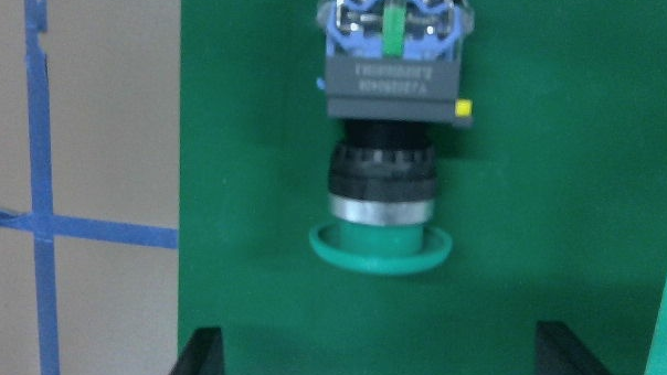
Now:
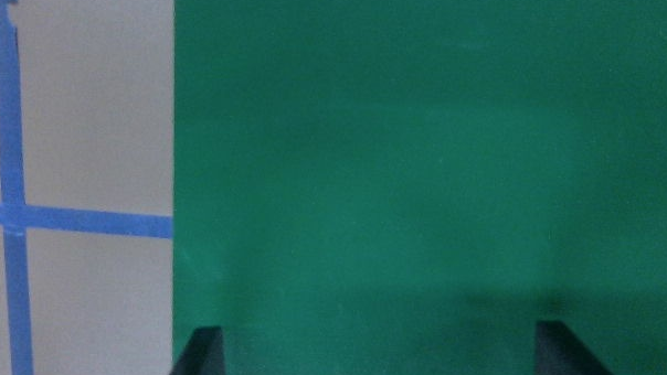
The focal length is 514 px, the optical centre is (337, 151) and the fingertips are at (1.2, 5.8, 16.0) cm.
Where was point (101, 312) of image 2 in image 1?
[120, 314]
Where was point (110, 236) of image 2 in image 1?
[129, 246]
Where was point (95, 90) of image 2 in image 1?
[114, 111]
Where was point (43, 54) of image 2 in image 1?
[69, 79]
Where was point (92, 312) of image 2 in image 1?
[112, 314]
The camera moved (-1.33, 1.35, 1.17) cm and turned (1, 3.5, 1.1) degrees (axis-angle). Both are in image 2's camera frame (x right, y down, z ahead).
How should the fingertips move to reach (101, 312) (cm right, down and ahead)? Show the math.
Match in image 1: (120, 314)
Lens distortion: small
Corrected for the turn = (120, 314) rotated by (-1, -3.5, -1.1) degrees = (84, 333)
Shift in y = 333 - 312 = 21 px
Pixels from centre = 333 - 151 = 182 px
Depth = (focal length * move down - pixels from centre * move ahead) / shift = (514 * 1.35 - 182 * 1.17) / 21 = (693.9 - 212.94) / 21 = 480.96 / 21 = 22.9 cm
Right of the camera = (x - centre x) * depth / focal length = (101 - 337) * 22.9 / 514 = -10.5 cm
Down from the camera = (y - centre y) * depth / focal length = (312 - 151) * 22.9 / 514 = 7.2 cm
From the fingertips = (right, down, depth) - fingertips = (-10.5, 7.2, 22.9) - (1.2, 5.8, 16.0) = (-11.7, 1.4, 6.9) cm
Between the fingers? no
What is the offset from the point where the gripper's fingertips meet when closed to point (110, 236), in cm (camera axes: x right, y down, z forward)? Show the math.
Match in image 1: (129, 246)
Lens distortion: small
Corrected for the turn = (129, 246) rotated by (-1, -3.5, -1.1) degrees = (93, 262)
Shift in y = 262 - 236 = 26 px
Pixels from centre = 262 - 151 = 111 px
Depth = (focal length * move down - pixels from centre * move ahead) / shift = (514 * 1.35 - 111 * 1.17) / 26 = (693.9 - 129.87) / 26 = 564.03 / 26 = 21.7 cm
Right of the camera = (x - centre x) * depth / focal length = (110 - 337) * 21.7 / 514 = -9.6 cm
Down from the camera = (y - centre y) * depth / focal length = (236 - 151) * 21.7 / 514 = 3.6 cm
From the fingertips = (right, down, depth) - fingertips = (-9.6, 3.6, 21.7) - (1.2, 5.8, 16.0) = (-10.8, -2.2, 5.7) cm
Between the fingers? no
